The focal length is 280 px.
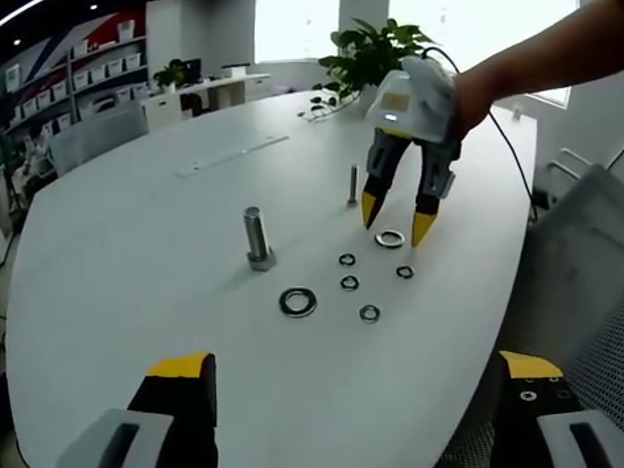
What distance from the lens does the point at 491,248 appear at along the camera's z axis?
0.993ft

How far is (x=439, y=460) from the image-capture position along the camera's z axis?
0.420 ft

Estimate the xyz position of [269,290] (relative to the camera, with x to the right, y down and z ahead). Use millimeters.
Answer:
(-42, 55, 269)

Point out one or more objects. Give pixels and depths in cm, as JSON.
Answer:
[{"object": "thin small bolt", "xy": [352, 185], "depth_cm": 37.6}]

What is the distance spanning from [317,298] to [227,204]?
0.228 meters

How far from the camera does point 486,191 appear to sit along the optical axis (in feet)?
1.411

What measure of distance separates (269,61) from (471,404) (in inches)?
162.42

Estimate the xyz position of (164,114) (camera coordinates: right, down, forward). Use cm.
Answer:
(-130.6, -102.3, 201.7)

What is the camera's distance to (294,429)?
16.0cm

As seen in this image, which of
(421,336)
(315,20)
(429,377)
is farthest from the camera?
(315,20)

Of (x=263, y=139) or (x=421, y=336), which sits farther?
(x=263, y=139)

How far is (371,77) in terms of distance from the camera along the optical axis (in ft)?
2.587

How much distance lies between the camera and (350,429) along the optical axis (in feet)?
0.516

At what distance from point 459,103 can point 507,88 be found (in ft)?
0.214

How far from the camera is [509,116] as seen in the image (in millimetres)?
1150

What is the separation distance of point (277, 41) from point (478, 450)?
409.3 cm

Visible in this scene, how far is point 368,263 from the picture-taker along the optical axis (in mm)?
295

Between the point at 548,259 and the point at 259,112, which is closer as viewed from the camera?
the point at 548,259
